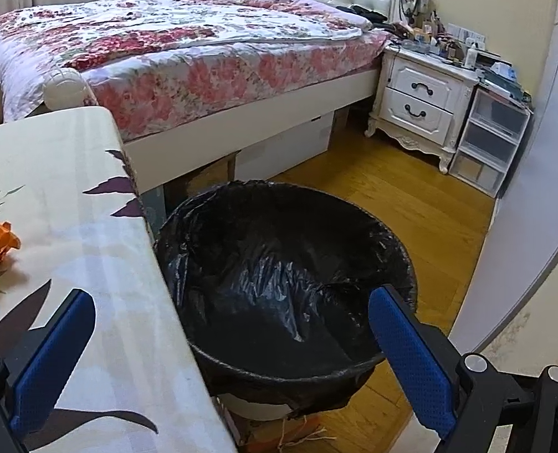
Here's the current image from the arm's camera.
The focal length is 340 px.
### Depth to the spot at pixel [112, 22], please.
97 cm

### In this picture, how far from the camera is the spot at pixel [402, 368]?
9 cm

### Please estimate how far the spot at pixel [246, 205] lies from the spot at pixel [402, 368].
35 cm

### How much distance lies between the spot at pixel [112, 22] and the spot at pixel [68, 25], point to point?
24 cm

